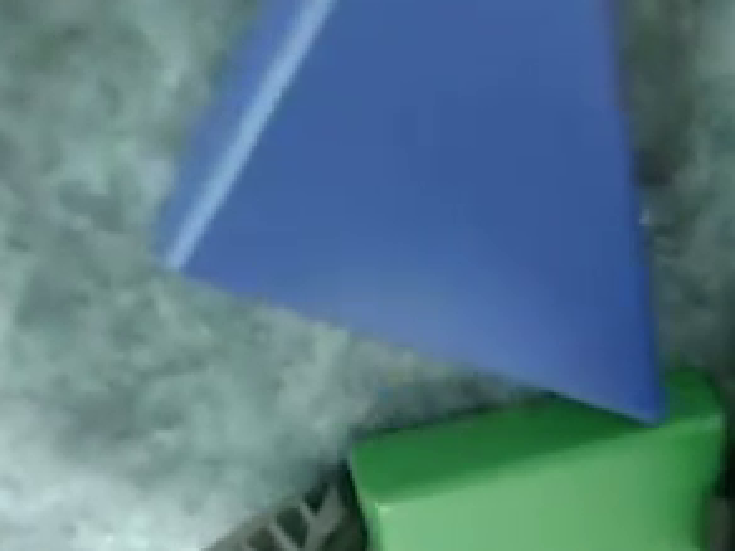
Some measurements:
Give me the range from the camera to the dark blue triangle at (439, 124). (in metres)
The z-distance from the camera to the dark blue triangle at (439, 124) is 0.078 metres.
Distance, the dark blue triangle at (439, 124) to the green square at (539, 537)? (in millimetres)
The green square at (539, 537) lies at a distance from the dark blue triangle at (439, 124) of about 48 millimetres.
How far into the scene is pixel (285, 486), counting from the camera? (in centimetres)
Measured from the camera, pixel (285, 486) is 11.2 centimetres away.
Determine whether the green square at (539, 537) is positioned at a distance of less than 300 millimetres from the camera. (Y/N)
Y
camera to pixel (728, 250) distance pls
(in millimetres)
In this image, the depth of pixel (728, 250) is roughly 99 millimetres.
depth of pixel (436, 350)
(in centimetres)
The distance between the lens and pixel (436, 350) is 9.0 centimetres.
